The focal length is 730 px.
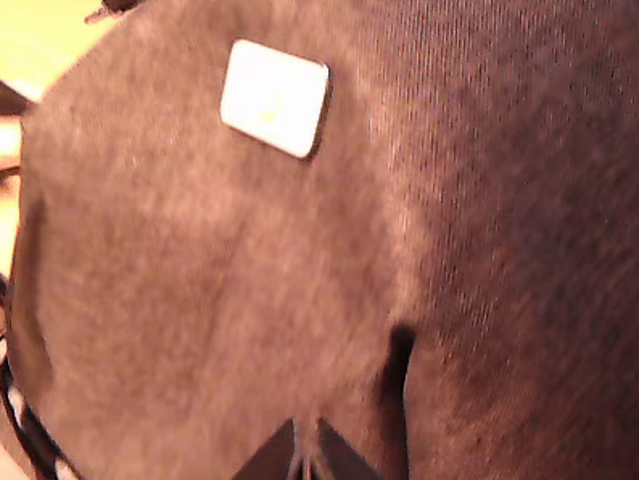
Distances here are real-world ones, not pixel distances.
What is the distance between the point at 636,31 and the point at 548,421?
0.386 feet

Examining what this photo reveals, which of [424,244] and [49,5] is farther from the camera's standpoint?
[49,5]

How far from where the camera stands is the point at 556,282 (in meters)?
0.193

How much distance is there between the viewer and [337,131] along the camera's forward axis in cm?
20.6

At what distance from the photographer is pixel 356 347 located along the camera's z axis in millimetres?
196

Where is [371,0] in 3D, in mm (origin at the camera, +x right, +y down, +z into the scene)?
(14, -65, 206)

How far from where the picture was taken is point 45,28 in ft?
2.192

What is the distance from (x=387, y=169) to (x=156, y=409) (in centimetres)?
12.3

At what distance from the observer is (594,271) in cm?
20.0

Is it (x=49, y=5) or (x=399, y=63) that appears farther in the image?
(x=49, y=5)

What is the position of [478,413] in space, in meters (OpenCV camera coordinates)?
(0.041, 0.044, 0.186)

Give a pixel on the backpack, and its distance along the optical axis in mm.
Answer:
(493, 189), 192 mm

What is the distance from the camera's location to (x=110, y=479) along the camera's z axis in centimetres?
26.6

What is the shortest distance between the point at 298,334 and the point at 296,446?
98mm

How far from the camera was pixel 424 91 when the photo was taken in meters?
0.198

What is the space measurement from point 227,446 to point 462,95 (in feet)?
0.416

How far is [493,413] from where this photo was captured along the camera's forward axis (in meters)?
0.187
